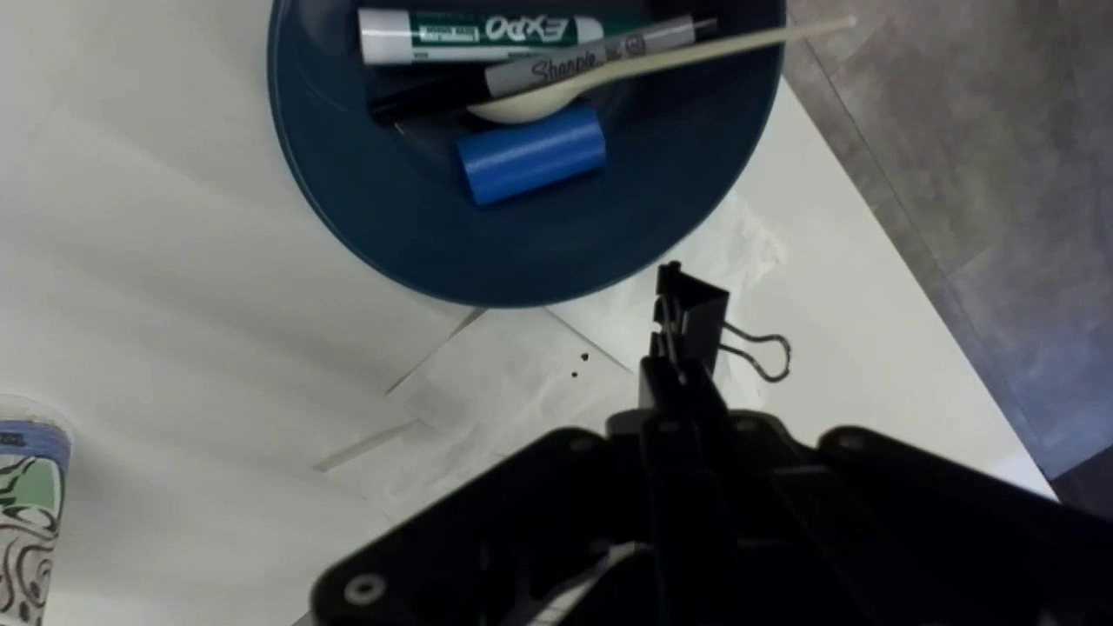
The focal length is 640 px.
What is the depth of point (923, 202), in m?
1.797
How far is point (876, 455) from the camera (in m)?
0.116
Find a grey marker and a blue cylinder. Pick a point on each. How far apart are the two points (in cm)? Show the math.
Grey marker: at (609, 51), depth: about 24.2 cm
Blue cylinder: at (531, 157), depth: about 27.1 cm
Gap in the image plane: about 4.5 cm
Depth gap = 27.1 - 24.2 = 2.9 cm
Distance = sqrt(gap in the image plane^2 + depth gap^2) = sqrt(4.5^2 + 2.9^2) = 5.4 cm
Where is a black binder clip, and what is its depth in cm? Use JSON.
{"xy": [707, 317], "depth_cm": 16.3}
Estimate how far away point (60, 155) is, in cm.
24.5
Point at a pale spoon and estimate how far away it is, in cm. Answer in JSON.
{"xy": [526, 106], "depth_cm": 25.2}
